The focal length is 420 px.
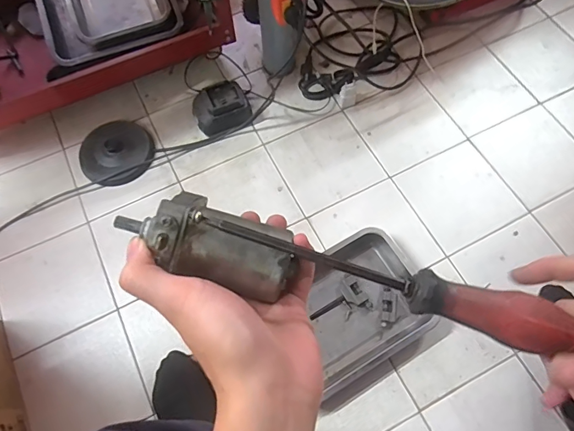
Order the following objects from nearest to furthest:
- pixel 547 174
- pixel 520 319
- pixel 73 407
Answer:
pixel 520 319, pixel 73 407, pixel 547 174

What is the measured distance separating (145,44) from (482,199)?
783 millimetres

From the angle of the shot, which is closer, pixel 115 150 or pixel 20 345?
pixel 20 345

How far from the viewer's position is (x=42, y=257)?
0.833m

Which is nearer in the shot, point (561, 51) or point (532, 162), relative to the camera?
point (532, 162)

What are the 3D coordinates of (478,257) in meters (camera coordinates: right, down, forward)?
(0.363, 0.079, 0.806)

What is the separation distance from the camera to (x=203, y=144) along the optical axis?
3.037ft

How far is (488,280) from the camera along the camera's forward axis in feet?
2.584

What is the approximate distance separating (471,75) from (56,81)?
0.916 metres

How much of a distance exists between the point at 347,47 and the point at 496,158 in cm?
44.1

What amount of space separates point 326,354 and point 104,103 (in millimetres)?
731

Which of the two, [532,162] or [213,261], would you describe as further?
[532,162]

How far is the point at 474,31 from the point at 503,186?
419 millimetres

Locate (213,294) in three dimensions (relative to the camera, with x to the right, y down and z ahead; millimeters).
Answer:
(-40, 43, 228)

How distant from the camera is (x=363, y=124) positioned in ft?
3.049

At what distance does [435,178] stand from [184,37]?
24.32 inches

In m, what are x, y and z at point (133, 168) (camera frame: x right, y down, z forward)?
(-0.320, -0.098, 0.885)

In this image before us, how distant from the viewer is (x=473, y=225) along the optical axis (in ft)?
2.740

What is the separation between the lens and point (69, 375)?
0.757 metres

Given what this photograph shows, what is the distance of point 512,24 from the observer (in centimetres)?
102.6

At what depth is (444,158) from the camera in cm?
89.3

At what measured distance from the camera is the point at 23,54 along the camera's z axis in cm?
92.1

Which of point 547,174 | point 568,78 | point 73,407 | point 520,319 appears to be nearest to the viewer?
point 520,319
